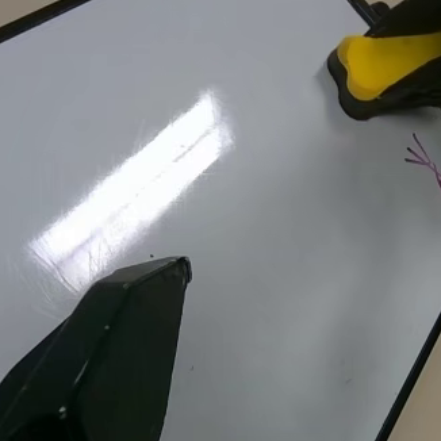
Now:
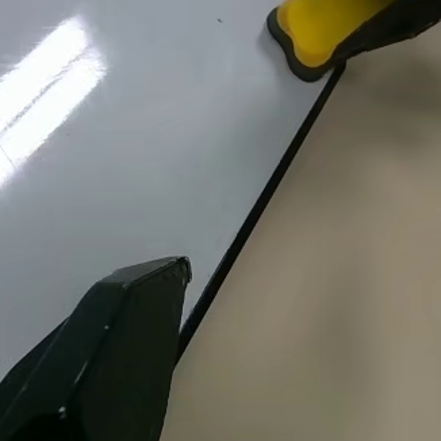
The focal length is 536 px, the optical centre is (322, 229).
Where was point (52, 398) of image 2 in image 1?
on the gripper
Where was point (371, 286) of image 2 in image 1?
out of view
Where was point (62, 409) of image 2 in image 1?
on the gripper
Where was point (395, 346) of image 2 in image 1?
out of view
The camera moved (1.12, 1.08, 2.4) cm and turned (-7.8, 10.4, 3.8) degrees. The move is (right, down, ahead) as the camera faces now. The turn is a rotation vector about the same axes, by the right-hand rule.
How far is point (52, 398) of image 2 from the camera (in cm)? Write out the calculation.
Same point in image 1: it moves with the camera, so can't triangulate
Depth ≈ 5.8 cm
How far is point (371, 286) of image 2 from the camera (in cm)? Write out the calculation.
Same point in image 1: out of view, so can't triangulate
Depth ≈ 21.4 cm
